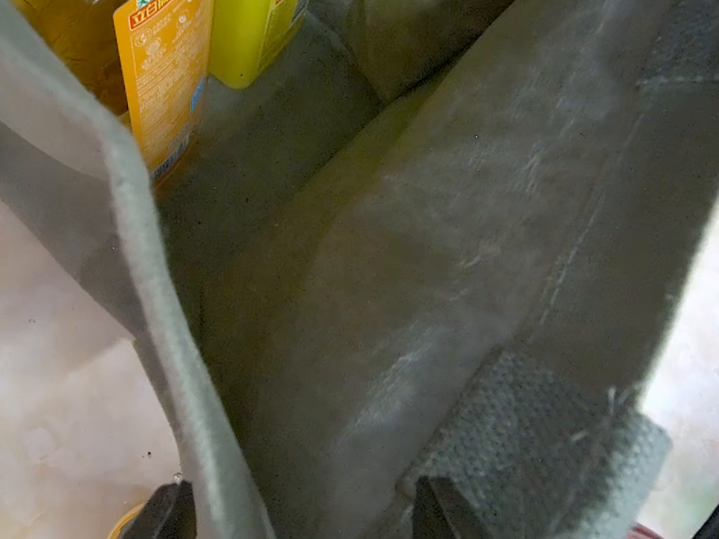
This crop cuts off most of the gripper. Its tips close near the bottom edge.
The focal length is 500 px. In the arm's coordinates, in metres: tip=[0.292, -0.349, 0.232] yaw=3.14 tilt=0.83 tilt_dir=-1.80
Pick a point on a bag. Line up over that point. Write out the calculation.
Bag: at (539, 110)
Going straight down, the gripper lands at: (214, 445)
Error right in the image ≈ 0.072 m
Error up in the image ≈ 0.093 m
Image right, in the arm's axes = (cos(yaw), sin(yaw)) = (cos(3.14), sin(3.14)) = (-1.000, 0.002)
Image up, in the arm's axes = (-sin(yaw), cos(yaw)) = (-0.002, -1.000)
Move = error right × image right + error up × image up = 0.072 × (-1.000, 0.002) + 0.093 × (-0.002, -1.000) = (-0.072, -0.093) m
Target = tip + move = (0.292, -0.349) + (-0.072, -0.093) = (0.220, -0.442) m
Distance to move = √((-0.072)² + (-0.093)²) = 0.118 m
Lined up before the move (within 0.02 m)? 0.118 ≥ 0.02, so no
